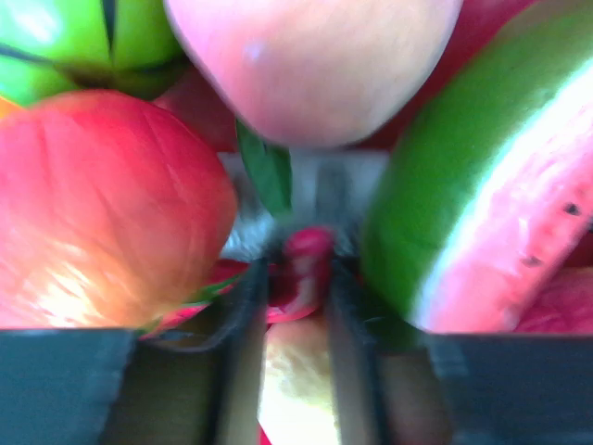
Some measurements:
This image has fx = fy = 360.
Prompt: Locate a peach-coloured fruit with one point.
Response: (315,65)

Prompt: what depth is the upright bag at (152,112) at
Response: The camera can't see the upright bag from here.

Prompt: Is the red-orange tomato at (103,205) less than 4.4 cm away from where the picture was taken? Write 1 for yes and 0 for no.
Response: 0

